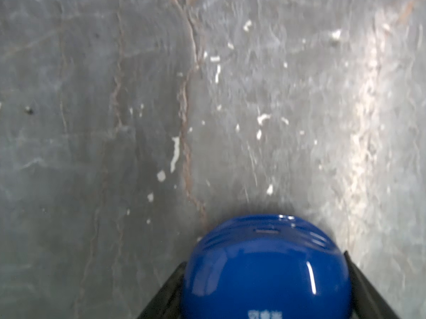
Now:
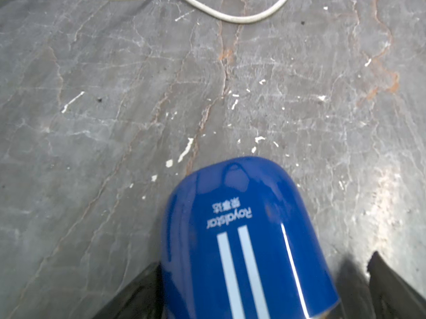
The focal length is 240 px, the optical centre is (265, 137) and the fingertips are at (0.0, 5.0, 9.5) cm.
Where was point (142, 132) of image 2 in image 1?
[109, 144]
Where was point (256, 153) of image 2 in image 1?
[263, 140]
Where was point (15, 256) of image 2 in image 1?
[44, 307]
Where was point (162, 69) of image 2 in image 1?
[93, 37]
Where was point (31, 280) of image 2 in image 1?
out of view
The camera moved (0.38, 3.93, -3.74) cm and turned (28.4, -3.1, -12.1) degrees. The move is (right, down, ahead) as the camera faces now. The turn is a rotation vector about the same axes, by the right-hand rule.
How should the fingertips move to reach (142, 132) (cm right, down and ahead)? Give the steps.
Same point in image 1: (109, 144)
Lens distortion: small
Corrected for the turn = (109, 144) rotated by (-28.4, 3.1, 12.1) degrees = (100, 235)
Disparity in y = 235 - 132 = 103 px
Pixels from centre = 235 - 137 = 98 px
Depth = (focal length × move down - pixels from centre × move ahead) / disparity = (240 × 3.93 - 98 × (-3.74)) / 103 = (943.2 - (-366.52)) / 103 = 1309.72 / 103 = 12.7 cm
Right of the camera = (x - centre x) × depth / focal length = (142 - 265) × 12.7 / 240 = -6.5 cm
Down from the camera = (y - centre y) × depth / focal length = (132 - 137) × 12.7 / 240 = -0.3 cm
From the fingertips = (right, down, depth) - fingertips = (-6.5, -0.3, 12.7) - (0.0, 5.0, 9.5) = (-6.5, -5.3, 3.2) cm
Is that point where the fingertips would close? no
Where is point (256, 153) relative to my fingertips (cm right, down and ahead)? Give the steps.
Same point in image 1: (263, 140)
Lens distortion: small
Corrected for the turn = (263, 140) rotated by (-28.4, 3.1, 12.1) degrees = (262, 271)
Disparity in y = 271 - 153 = 118 px
Pixels from centre = 271 - 137 = 134 px
Depth = (focal length × move down - pixels from centre × move ahead) / disparity = (240 × 3.93 - 134 × (-3.74)) / 118 = (943.2 - (-501.16)) / 118 = 1444.36 / 118 = 12.2 cm
Right of the camera = (x - centre x) × depth / focal length = (256 - 265) × 12.2 / 240 = -0.5 cm
Down from the camera = (y - centre y) × depth / focal length = (153 - 137) × 12.2 / 240 = 0.8 cm
From the fingertips = (right, down, depth) - fingertips = (-0.5, 0.8, 12.2) - (0.0, 5.0, 9.5) = (-0.5, -4.2, 2.7) cm
Is that point where the fingertips would close? no
